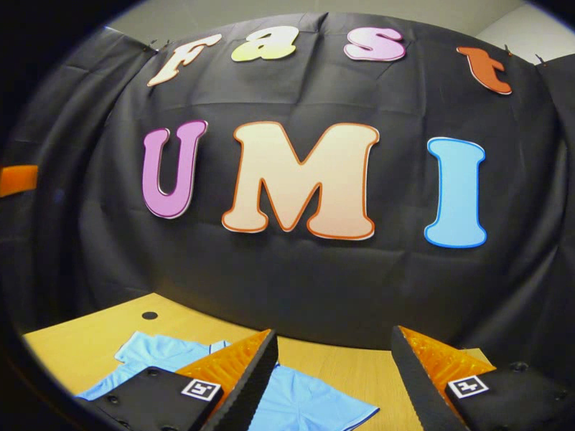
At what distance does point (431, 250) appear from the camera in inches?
17.29

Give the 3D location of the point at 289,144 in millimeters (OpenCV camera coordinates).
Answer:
(-1, -198, 544)

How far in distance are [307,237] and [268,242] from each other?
95mm

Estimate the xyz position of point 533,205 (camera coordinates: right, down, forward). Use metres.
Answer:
(0.654, -0.050, 0.350)

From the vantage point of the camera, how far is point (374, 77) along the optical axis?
0.517 m

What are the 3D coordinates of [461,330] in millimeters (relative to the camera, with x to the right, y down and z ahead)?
(460, 362, 419)

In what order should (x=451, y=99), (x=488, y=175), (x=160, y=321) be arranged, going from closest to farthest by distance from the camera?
(x=488, y=175)
(x=451, y=99)
(x=160, y=321)

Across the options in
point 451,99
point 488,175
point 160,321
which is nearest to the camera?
point 488,175

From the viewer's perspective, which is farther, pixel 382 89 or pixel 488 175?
pixel 382 89

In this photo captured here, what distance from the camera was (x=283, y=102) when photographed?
56.6cm

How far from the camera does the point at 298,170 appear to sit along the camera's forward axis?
53.0 centimetres

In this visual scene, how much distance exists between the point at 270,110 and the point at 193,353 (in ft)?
2.411

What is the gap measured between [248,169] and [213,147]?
0.467 ft

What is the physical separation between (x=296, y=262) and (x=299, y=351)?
262mm

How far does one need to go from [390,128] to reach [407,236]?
12.02 inches

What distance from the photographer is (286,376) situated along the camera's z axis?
0.369 meters

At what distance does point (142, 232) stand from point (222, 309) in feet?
1.217

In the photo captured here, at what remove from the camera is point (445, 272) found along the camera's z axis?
16.79 inches

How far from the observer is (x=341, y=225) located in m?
0.495

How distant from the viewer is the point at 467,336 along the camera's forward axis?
41.4 cm

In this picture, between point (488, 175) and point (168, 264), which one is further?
point (168, 264)

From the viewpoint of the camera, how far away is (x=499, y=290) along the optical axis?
38.3 cm
